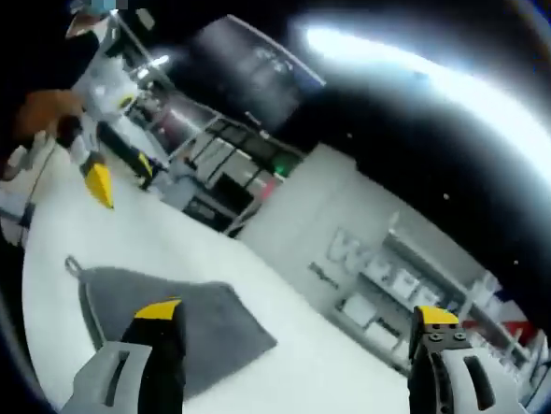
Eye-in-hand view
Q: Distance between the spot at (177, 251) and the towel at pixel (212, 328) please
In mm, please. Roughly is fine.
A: 257
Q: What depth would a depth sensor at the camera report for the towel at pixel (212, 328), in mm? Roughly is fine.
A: 261
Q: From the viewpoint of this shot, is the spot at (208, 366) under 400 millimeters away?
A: yep
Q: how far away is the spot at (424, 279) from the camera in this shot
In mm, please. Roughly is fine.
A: 2202
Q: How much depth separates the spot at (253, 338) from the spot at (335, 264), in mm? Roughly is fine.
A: 2543
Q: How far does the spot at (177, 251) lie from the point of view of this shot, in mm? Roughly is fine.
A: 456
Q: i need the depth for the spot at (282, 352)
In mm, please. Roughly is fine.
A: 357
